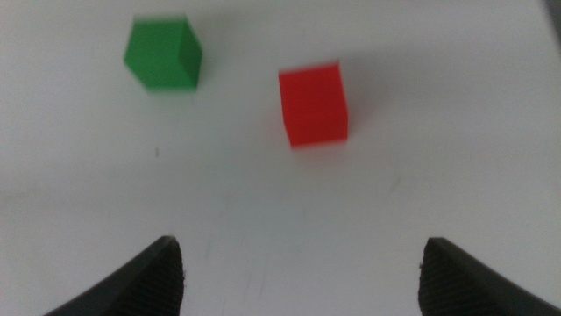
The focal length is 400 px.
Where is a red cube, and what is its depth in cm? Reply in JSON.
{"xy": [313, 105], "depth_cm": 29.8}
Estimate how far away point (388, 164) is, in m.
0.326
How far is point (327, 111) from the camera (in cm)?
29.5
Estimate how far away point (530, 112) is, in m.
0.326
